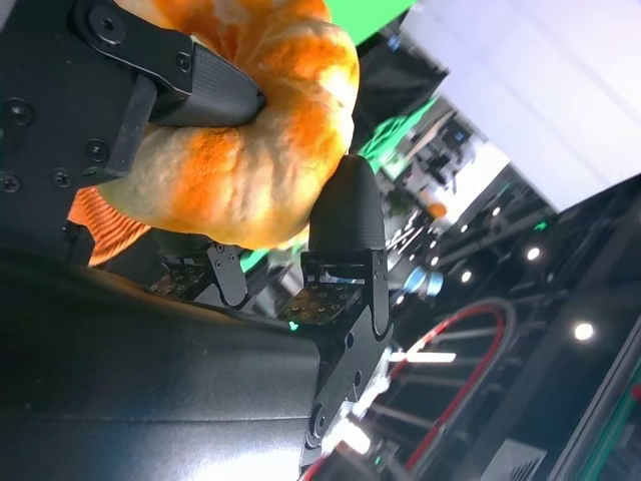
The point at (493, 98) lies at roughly 2.44 m from the camera.
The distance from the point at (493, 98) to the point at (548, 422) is 2.32 m.
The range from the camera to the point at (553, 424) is 2.75 m.
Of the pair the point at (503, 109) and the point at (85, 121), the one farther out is the point at (503, 109).
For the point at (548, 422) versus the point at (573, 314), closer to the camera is the point at (548, 422).
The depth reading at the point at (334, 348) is 0.10 m.
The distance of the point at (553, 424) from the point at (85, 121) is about 3.43 m.
